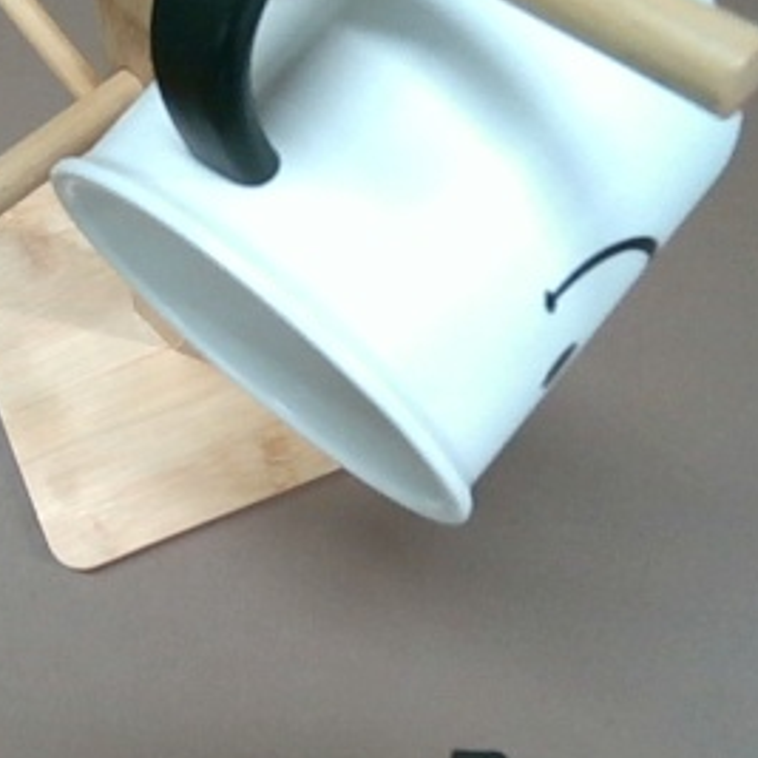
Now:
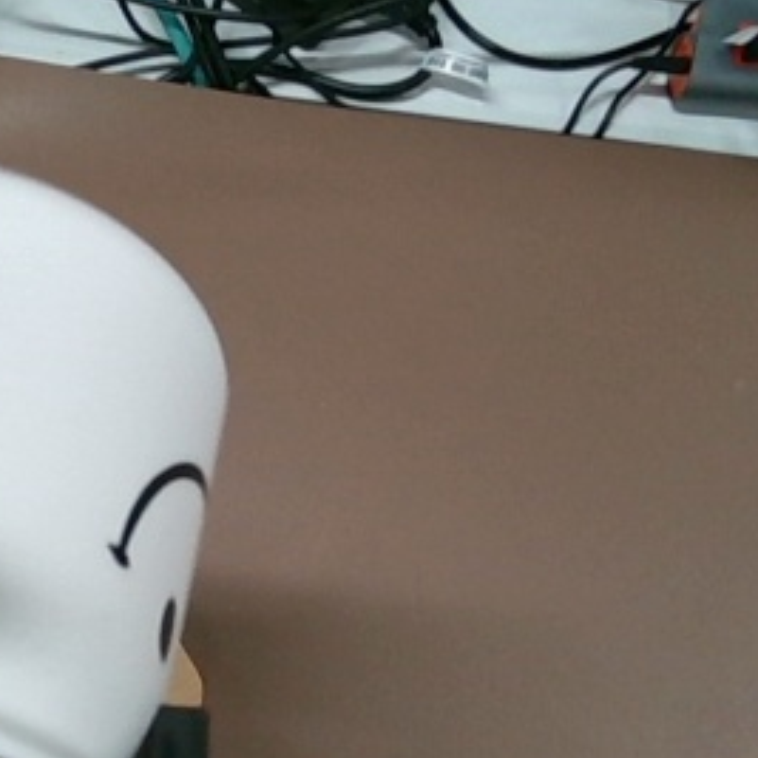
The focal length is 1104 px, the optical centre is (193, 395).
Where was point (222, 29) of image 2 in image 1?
out of view
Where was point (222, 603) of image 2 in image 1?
hidden
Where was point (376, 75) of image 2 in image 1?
out of view
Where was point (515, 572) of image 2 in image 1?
[731, 356]
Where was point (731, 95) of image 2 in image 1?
out of view
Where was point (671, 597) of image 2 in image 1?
out of view
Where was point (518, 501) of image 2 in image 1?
[745, 292]
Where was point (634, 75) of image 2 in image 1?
out of view
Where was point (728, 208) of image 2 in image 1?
out of view
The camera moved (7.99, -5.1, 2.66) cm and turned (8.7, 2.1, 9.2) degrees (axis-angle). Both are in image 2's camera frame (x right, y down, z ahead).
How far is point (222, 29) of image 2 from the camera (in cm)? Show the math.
Match in image 1: out of view, so can't triangulate
Depth ≈ 52.9 cm
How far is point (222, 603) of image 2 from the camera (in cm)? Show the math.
Match in image 1: hidden, so can't triangulate
Depth ≈ 43.6 cm
